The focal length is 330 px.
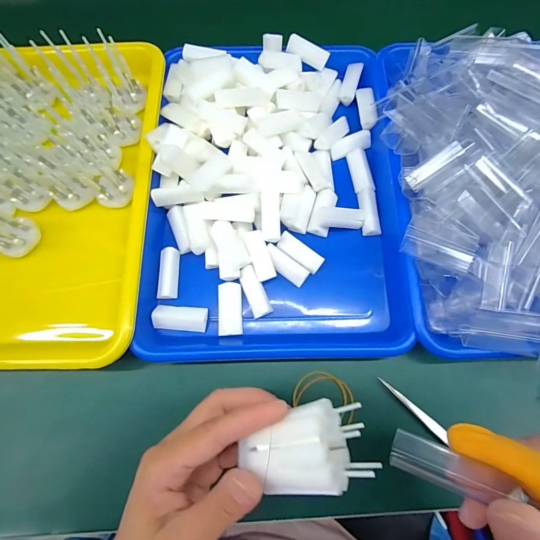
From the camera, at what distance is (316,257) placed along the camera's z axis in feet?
1.01

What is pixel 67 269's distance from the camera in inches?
15.69

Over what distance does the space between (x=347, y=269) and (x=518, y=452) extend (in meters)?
0.19

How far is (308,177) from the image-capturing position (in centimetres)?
32.0

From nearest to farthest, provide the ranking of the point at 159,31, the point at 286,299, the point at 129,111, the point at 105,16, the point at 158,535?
1. the point at 158,535
2. the point at 286,299
3. the point at 129,111
4. the point at 105,16
5. the point at 159,31

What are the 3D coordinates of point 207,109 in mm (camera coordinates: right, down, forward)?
(-61, -157, 313)

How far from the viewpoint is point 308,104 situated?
337 mm

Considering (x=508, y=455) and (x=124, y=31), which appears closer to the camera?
(x=508, y=455)

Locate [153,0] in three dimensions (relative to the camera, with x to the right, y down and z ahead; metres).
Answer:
(-0.436, -1.013, 1.191)

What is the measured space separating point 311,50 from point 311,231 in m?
0.20

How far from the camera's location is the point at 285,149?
0.33 meters

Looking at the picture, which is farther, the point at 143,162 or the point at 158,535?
the point at 143,162

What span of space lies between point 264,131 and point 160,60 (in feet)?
0.48

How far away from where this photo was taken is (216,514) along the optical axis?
7.18 inches

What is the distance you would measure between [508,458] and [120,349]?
0.837 ft

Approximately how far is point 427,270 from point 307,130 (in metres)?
0.18

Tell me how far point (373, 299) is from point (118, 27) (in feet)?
4.50

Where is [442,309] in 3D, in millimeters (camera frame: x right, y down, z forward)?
(154, 34, 289)

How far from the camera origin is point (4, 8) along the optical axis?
982mm

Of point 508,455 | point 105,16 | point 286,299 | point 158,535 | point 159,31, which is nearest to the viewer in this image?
point 508,455

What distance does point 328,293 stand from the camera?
1.005 ft

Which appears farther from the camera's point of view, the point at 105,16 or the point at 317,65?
the point at 105,16

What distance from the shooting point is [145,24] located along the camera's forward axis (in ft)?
3.95
